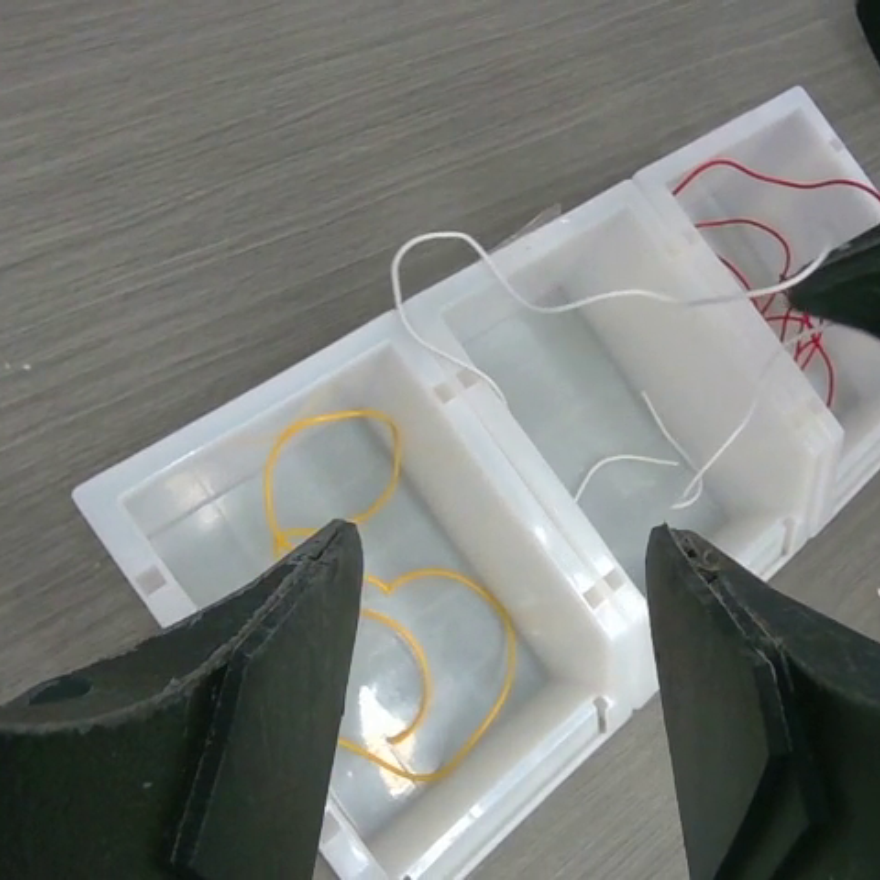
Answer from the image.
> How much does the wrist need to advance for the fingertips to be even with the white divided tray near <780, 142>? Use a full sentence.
The fingertips would draw even with the white divided tray near <780, 142> after a forward move of 28.2 cm.
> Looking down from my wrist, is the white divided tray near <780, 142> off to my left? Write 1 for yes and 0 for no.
0
